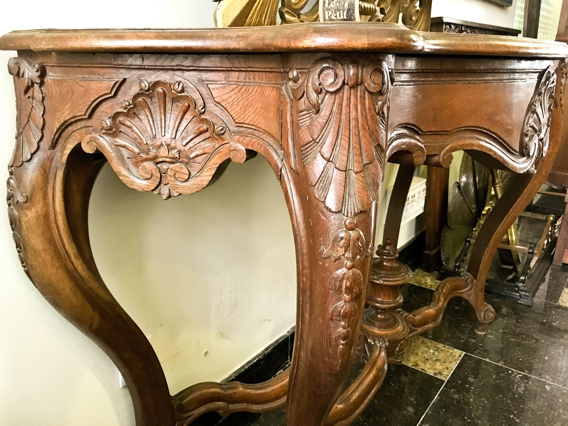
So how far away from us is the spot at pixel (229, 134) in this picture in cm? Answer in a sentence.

From the viewpoint of this photo, the spot at pixel (229, 134) is 87.4 cm away.

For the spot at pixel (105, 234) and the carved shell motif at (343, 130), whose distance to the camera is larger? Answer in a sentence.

Of the spot at pixel (105, 234) and the carved shell motif at (343, 130), the one farther from the camera is the spot at pixel (105, 234).

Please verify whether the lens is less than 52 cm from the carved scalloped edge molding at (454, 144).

no

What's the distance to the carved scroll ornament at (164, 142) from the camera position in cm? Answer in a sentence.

The distance between the lens and the carved scroll ornament at (164, 142) is 89.0 cm.

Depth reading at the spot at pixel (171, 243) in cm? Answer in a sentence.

The camera sees the spot at pixel (171, 243) at a depth of 134.3 cm.

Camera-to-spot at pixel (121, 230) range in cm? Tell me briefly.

The depth of the spot at pixel (121, 230) is 122.9 cm.

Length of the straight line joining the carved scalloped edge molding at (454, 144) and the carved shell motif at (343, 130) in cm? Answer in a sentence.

The 3D distance between the carved scalloped edge molding at (454, 144) and the carved shell motif at (343, 130) comes to 30.1 cm.

